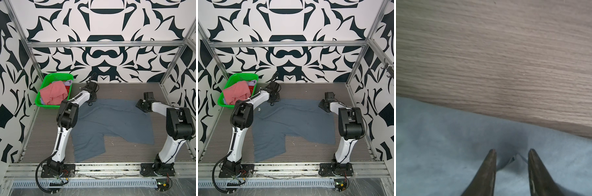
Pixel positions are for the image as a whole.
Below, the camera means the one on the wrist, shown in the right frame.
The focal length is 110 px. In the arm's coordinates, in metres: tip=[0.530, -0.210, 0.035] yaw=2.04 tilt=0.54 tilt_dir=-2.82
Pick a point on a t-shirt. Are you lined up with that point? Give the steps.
T-shirt: at (418, 152)
Spot straight below the gripper: (508, 151)
Gap right in the image ~ -0.080 m
Gap up in the image ~ 0.004 m
Image right, in the arm's axes = (cos(yaw), sin(yaw)) = (cos(2.04), sin(2.04)) = (-0.452, 0.892)
Image up, in the arm's axes = (-sin(yaw), cos(yaw)) = (-0.892, -0.452)
Move = gap right * image right + gap up * image up = -0.080 * (-0.452, 0.892) + 0.004 * (-0.892, -0.452) = (0.033, -0.073) m
New position = tip + move = (0.530, -0.210) + (0.033, -0.073) = (0.563, -0.283) m
Distance to move = sqrt(0.033**2 + (-0.073)**2) = 0.080 m
Lined up (within 0.02 m)? 0.080 >= 0.02, so no
